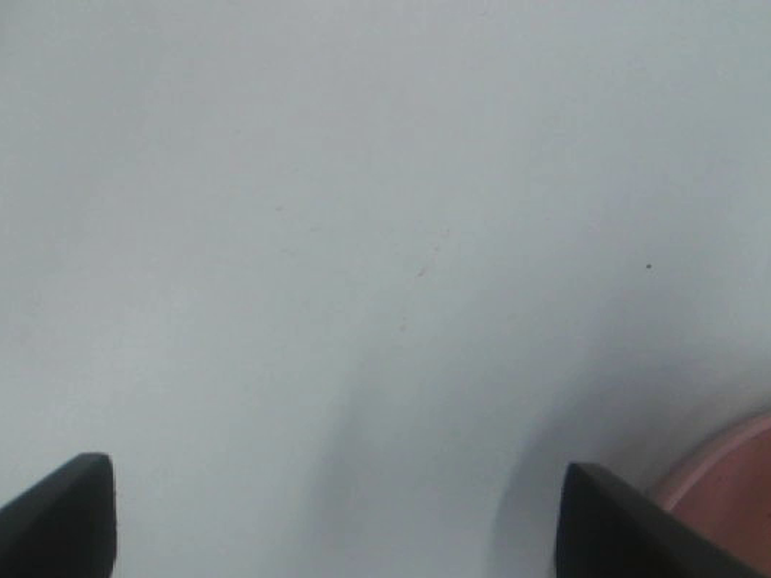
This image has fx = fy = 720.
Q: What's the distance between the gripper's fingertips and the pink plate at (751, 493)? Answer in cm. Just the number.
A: 19.0
